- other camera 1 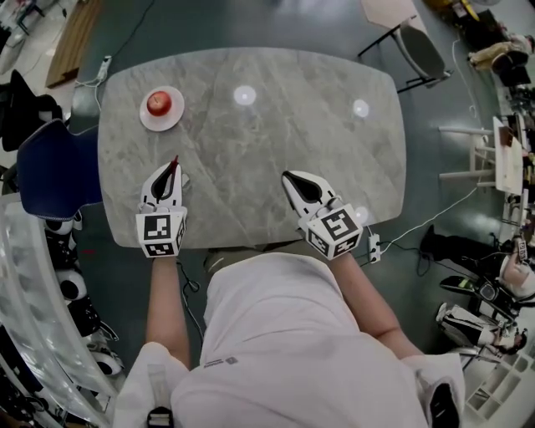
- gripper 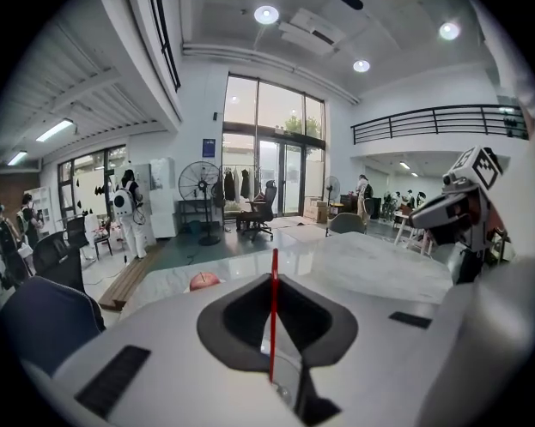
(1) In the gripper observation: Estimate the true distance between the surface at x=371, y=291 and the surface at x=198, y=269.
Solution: Just about 1.9 ft.
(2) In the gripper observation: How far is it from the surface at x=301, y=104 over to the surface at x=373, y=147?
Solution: About 9.6 ft apart.
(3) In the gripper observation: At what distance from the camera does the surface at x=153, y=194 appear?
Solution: 6.9 ft or so.
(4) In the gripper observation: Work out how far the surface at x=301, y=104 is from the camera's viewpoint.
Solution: Its depth is about 11.7 ft.
